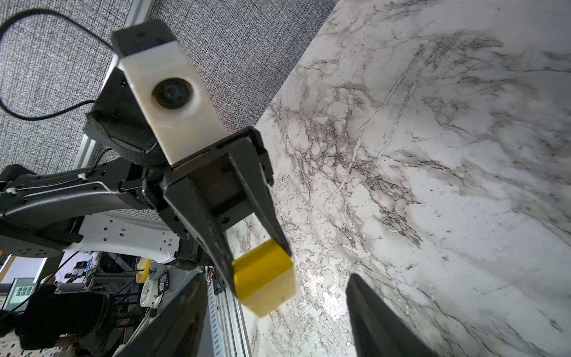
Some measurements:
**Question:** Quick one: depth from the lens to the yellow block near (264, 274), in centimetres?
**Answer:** 10.5

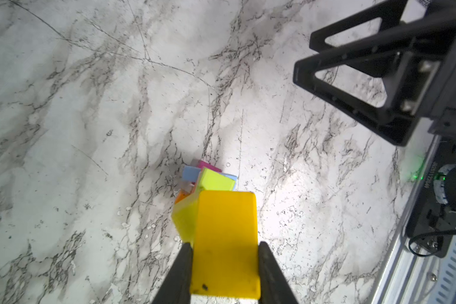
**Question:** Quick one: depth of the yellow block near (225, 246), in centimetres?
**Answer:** 8.9

